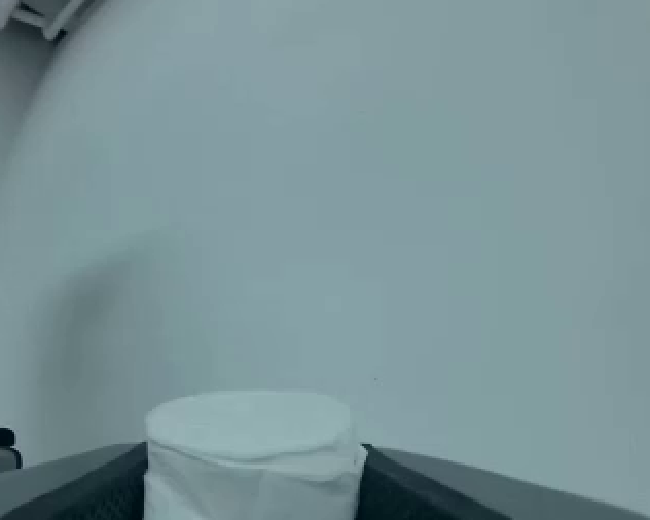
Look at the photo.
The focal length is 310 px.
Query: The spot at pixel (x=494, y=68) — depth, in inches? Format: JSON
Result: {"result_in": 7.2}
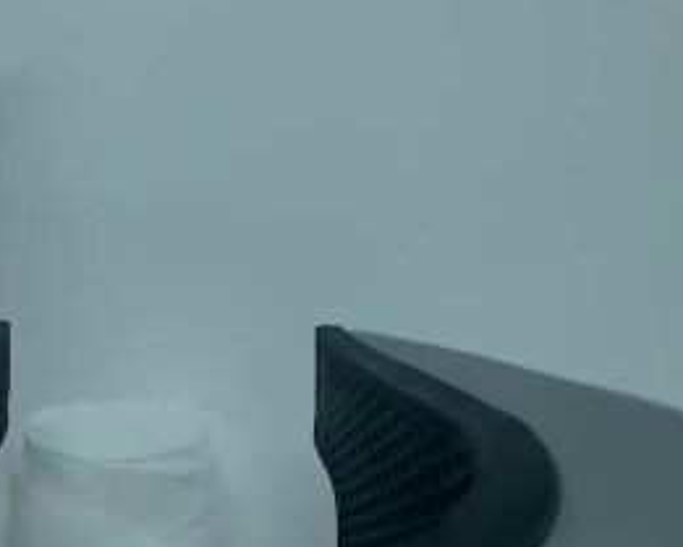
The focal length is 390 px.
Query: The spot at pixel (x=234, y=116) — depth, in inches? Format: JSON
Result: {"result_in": 6.4}
